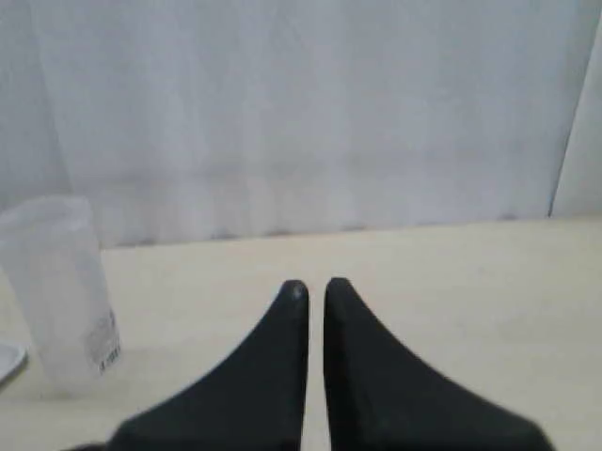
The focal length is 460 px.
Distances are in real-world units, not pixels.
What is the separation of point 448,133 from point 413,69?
0.346 ft

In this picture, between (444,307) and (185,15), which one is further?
(185,15)

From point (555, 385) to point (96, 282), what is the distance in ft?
1.357

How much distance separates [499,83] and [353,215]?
272mm

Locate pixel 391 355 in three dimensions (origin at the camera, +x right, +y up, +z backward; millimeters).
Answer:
(15, -25, -78)

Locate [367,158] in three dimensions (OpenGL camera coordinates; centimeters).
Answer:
(9.8, 7.1, -67.5)

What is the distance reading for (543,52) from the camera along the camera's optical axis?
23.87 inches

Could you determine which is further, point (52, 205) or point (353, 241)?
point (353, 241)

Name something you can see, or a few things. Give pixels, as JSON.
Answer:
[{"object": "clear container", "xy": [59, 292]}]

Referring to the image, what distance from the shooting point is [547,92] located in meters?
0.628

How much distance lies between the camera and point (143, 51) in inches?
24.44

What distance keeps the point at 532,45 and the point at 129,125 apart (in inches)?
21.84

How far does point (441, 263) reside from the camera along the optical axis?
60.5 cm

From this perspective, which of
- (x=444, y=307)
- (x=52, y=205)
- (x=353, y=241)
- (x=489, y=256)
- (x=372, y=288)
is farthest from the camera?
(x=353, y=241)

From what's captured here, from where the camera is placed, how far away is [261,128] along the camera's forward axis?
660 millimetres

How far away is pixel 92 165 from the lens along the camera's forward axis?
0.693 meters

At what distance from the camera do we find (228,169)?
2.261 feet

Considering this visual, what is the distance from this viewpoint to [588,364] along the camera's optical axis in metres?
0.415
